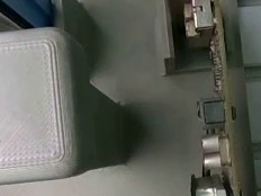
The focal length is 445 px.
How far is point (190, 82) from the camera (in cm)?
22.5
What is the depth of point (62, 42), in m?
0.084
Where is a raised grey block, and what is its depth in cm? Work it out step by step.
Location: (0, 109)
Opposite edges: (18, 31), (34, 180)
Span in the image = sqrt((34 - 18)^2 + (180 - 31)^2) = 150 px
Real span ≈ 2.8 cm
Depth = focal length * real span / span in the image = 445 * 2.8 / 150 = 8.3 cm
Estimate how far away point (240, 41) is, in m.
0.227
